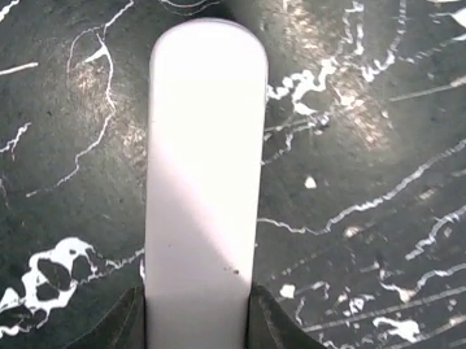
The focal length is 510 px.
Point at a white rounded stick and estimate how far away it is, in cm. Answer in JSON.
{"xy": [209, 68], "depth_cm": 11.5}
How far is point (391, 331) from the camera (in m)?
0.221
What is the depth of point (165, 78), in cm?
11.6
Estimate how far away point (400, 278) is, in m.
0.208
